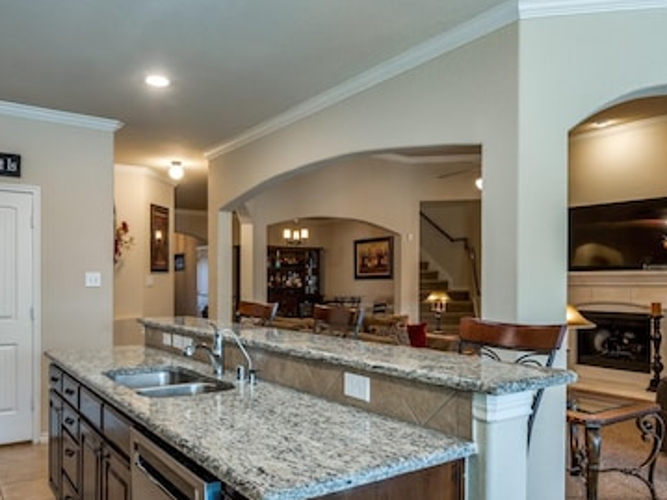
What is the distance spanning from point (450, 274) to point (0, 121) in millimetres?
8146

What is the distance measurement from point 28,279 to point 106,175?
112 centimetres

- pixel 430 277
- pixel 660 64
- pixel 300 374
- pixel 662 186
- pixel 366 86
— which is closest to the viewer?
pixel 300 374

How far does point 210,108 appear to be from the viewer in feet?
14.7

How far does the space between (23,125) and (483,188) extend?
3.64m

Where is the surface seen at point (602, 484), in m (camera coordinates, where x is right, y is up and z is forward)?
(1.77, -1.56, 3.74)

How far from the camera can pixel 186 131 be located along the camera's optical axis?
5124 mm

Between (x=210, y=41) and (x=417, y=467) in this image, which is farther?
(x=210, y=41)

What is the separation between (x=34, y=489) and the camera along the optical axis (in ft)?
11.0

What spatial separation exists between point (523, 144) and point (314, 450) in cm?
210

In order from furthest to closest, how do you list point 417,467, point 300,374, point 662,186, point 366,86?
point 662,186
point 366,86
point 300,374
point 417,467

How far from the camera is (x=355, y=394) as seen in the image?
1.89 meters

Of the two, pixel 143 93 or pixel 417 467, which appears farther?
pixel 143 93

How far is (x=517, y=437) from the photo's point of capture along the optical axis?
156 cm

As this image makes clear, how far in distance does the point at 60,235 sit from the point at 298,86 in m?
2.34

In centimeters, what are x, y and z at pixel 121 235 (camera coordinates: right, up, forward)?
(-250, 16, 645)

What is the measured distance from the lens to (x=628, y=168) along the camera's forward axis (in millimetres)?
6526

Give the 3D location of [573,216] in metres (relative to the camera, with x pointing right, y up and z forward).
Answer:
(2.79, 0.37, 6.88)

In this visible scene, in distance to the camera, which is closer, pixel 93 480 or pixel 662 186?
pixel 93 480

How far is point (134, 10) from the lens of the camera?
2.89 meters

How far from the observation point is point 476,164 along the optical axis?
8.04 metres

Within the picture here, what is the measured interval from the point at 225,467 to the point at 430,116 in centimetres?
269

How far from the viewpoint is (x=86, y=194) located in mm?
4750
